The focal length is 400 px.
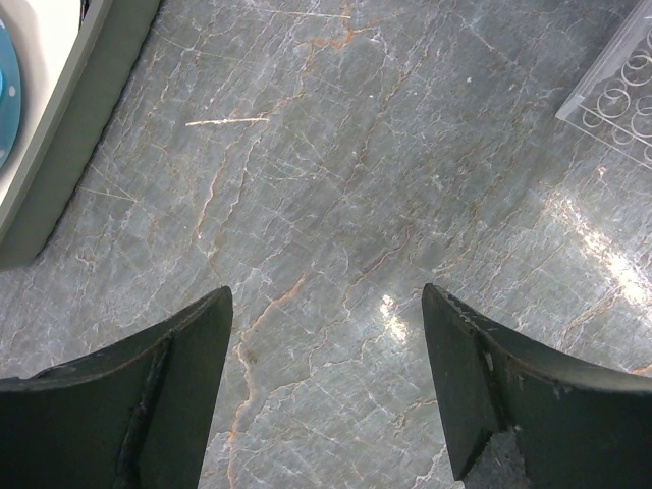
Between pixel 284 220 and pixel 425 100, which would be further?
pixel 284 220

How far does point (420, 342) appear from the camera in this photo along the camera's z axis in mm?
264

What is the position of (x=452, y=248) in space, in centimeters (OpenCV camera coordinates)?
(7.8, 0.1, 25.7)

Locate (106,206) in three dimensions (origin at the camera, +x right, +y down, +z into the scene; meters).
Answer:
(-0.187, -0.033, 0.329)

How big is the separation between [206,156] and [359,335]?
17.5 cm

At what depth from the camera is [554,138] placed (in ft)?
0.787

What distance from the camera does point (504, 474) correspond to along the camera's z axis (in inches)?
3.21

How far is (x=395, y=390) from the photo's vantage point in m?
0.269

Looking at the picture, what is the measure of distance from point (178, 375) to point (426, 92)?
231 mm

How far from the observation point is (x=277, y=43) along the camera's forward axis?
28.6cm

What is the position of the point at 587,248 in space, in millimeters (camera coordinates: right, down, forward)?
(153, 1, 237)

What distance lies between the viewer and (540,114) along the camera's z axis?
0.242 metres

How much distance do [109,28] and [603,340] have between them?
1.227 ft

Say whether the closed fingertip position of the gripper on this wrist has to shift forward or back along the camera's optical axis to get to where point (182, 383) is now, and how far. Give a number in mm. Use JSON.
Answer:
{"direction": "back", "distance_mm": 50}

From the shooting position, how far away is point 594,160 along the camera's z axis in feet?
0.769

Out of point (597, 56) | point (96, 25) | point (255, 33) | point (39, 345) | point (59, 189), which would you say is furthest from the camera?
point (39, 345)

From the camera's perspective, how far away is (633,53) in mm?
227

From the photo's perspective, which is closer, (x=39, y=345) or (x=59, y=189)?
(x=59, y=189)

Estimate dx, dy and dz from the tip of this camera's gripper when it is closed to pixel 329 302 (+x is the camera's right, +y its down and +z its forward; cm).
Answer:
(0.0, 2.1, 13.1)

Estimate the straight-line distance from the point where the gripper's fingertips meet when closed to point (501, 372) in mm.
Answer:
77

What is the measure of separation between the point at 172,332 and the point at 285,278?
190 mm

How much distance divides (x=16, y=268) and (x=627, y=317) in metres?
0.446

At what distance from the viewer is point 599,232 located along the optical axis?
0.235m

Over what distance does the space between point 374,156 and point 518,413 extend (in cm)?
21.6

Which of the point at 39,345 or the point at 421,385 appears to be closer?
the point at 421,385

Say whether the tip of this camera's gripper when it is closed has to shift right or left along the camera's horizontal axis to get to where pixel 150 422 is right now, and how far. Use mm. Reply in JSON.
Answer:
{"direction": "left", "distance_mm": 36}

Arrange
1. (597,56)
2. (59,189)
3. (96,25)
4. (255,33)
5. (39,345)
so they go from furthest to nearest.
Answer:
(39,345) → (59,189) → (255,33) → (96,25) → (597,56)
